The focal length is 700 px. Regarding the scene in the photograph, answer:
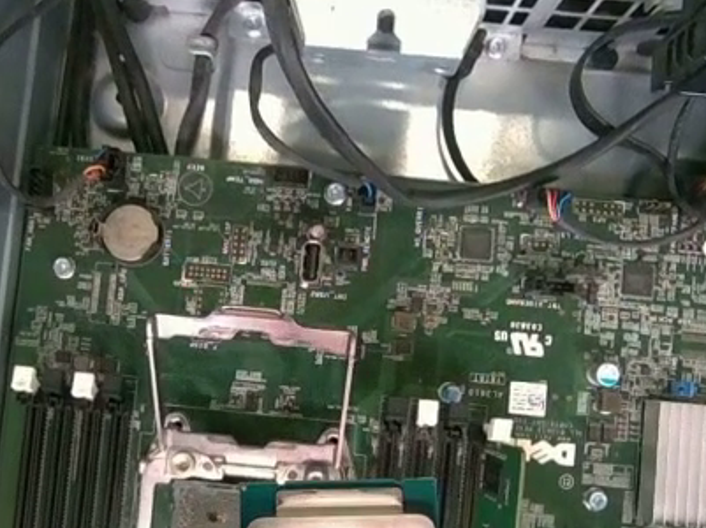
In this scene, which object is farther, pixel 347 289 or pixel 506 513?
pixel 347 289

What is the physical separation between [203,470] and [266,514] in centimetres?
8.7

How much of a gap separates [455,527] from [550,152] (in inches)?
5.62

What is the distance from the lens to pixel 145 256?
0.243 meters

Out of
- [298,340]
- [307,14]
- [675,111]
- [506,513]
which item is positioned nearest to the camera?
[307,14]

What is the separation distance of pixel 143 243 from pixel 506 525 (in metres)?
0.152

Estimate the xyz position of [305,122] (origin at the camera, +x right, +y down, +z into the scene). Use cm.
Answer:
(-1.9, -5.4, 27.0)

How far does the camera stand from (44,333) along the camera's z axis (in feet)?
0.792

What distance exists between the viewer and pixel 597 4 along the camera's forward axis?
0.251 m

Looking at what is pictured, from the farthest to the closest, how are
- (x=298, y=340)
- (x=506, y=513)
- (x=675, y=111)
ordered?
(x=675, y=111)
(x=298, y=340)
(x=506, y=513)

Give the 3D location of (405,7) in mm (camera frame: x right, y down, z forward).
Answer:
(13, -63, 176)

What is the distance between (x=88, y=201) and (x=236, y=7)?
92mm

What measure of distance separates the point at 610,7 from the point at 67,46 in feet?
0.656

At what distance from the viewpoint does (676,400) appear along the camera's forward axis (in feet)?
0.822

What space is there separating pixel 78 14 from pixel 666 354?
252mm

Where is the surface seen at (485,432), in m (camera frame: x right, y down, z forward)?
(0.044, 0.056, 0.234)

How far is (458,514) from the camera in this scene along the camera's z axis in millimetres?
237

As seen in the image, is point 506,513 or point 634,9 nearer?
point 506,513

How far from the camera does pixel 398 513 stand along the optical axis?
6.17 inches

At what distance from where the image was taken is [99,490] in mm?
235

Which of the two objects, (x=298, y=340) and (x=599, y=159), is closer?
(x=298, y=340)

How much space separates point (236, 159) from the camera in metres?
0.267

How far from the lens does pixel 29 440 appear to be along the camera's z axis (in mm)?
233
